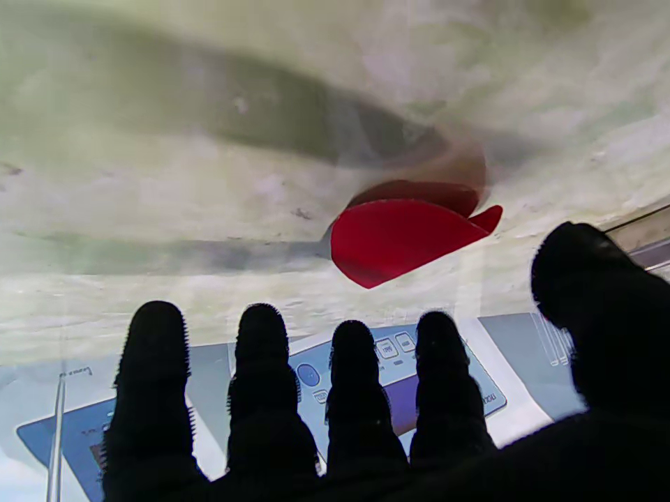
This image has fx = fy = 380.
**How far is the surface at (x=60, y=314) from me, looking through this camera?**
The depth is 21.3 centimetres.

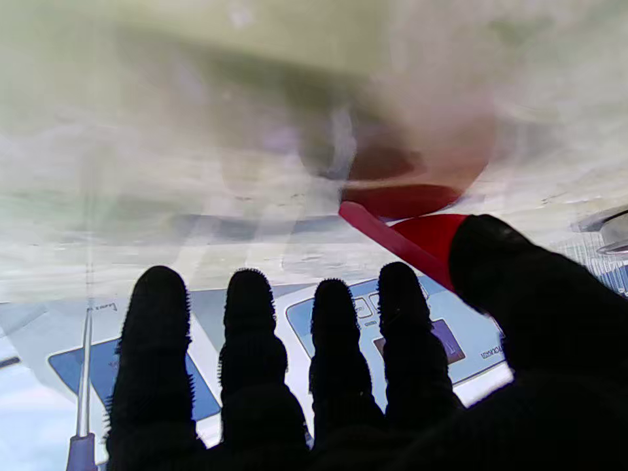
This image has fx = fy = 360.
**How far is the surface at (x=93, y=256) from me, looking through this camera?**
The depth is 18.2 centimetres.

